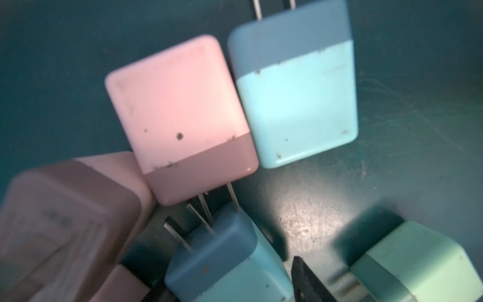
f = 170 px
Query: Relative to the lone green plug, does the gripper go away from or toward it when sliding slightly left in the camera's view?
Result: away from
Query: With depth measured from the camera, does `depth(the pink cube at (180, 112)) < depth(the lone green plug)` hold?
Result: yes
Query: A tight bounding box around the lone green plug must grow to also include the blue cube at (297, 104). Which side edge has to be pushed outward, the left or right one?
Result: left
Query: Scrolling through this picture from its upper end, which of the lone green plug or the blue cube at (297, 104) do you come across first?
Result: the blue cube
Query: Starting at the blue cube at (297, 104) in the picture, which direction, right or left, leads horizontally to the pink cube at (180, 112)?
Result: left
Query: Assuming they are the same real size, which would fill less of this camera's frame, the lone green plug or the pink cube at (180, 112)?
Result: the lone green plug
